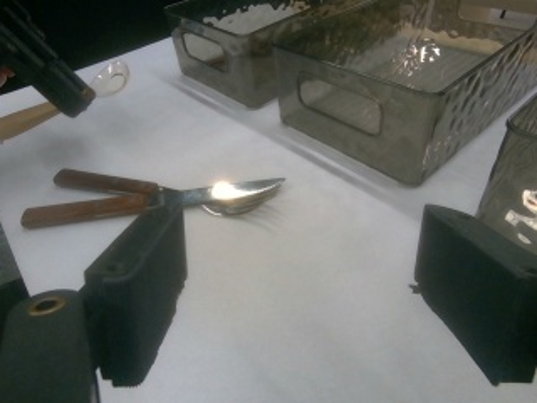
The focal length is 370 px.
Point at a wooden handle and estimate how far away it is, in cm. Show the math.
Pixel: (54, 214)
Edges: (22, 219), (147, 203)
Apparent span = sqrt((147 - 22)^2 + (219 - 203)^2) = 126 px
True span ≈ 9.7 cm
Distance from the camera = focal length * true span / apparent span = 370 * 9.7 / 126 = 28.5 cm
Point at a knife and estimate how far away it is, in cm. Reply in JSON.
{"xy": [143, 195], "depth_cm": 28.1}
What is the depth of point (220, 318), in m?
0.210
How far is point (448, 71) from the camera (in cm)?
39.6
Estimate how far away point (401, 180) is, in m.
0.273
